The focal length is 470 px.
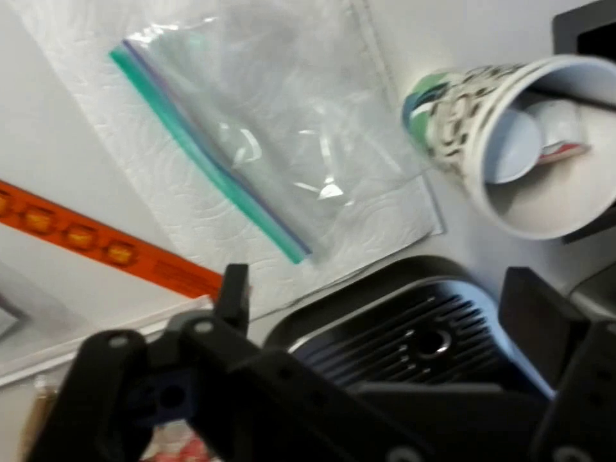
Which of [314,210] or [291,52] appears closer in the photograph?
[291,52]

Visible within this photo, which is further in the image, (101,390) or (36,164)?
(36,164)

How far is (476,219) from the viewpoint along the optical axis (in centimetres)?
38.2

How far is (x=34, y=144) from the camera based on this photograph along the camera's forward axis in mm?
283

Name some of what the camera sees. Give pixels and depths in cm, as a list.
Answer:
- white pod (513, 147): 23.9 cm
- dark stick (597, 104): 24.1 cm

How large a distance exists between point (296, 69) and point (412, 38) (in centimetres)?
7.9

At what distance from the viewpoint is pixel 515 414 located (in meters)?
0.091

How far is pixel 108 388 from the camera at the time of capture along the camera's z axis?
91 millimetres

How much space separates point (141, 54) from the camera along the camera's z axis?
0.273m

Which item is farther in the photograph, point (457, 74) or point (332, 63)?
point (332, 63)

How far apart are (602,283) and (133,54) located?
0.419 m

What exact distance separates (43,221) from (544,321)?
29.0 cm

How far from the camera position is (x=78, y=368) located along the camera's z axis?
0.096m

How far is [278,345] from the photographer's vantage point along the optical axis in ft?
1.189

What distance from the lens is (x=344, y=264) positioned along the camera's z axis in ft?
1.198

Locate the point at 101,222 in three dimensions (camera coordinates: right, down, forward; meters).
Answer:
(-0.140, -0.005, 0.312)

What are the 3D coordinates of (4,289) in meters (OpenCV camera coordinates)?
(-0.210, 0.041, 0.316)

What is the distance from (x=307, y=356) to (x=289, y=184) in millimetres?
129
